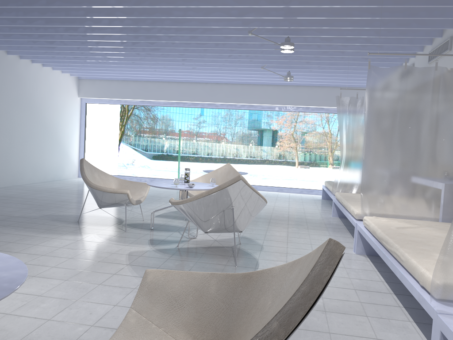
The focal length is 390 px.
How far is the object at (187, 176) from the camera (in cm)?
443.7
